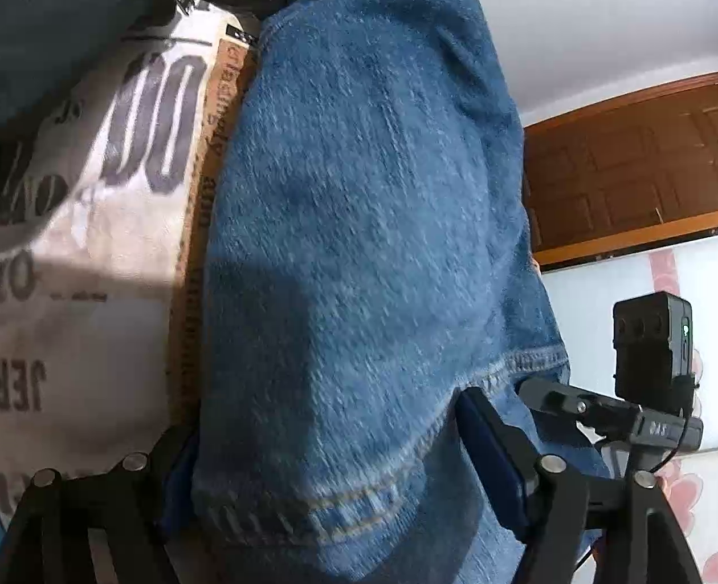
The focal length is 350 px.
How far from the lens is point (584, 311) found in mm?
1058

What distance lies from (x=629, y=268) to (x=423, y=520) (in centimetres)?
126.5

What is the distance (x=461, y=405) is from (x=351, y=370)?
0.04 meters

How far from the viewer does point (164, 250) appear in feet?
0.32

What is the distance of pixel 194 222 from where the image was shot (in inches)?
4.10

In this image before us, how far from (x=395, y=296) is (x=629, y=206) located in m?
1.95

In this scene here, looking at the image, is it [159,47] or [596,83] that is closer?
[159,47]

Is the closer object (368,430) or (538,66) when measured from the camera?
(368,430)

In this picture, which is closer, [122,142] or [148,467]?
[148,467]

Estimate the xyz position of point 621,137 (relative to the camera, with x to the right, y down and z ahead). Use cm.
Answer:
(142.8, -84.0, 135.6)

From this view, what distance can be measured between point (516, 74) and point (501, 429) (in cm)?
200.1

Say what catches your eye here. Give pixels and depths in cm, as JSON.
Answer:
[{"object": "jeans", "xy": [362, 207], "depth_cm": 8.2}]

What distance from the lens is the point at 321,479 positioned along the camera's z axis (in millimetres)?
65

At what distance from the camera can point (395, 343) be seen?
0.08 meters

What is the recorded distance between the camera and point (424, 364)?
86 mm

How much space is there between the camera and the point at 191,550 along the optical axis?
0.239ft

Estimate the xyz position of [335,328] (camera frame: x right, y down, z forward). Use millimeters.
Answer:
(-5, 8, 74)

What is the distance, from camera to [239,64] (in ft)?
0.38
